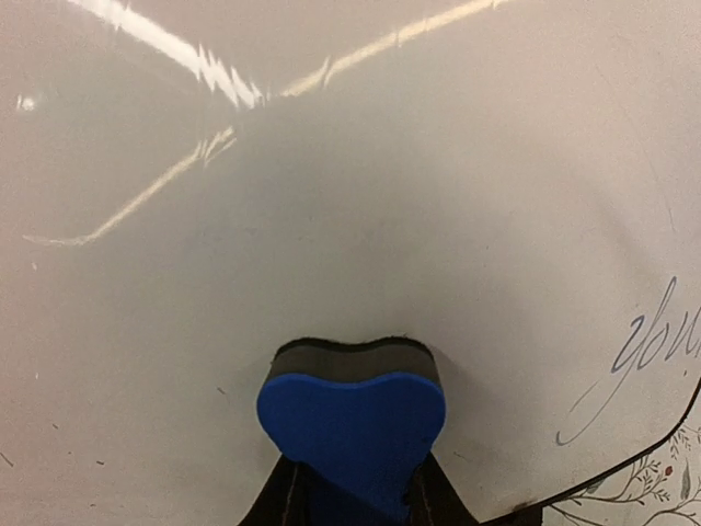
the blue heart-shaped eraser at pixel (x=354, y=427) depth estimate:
0.07 metres.
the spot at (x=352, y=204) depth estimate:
0.08 metres.
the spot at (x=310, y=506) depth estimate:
0.08 metres.
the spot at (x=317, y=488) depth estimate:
0.07 metres.
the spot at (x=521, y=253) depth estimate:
0.08 metres.
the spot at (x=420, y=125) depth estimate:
0.08 metres.
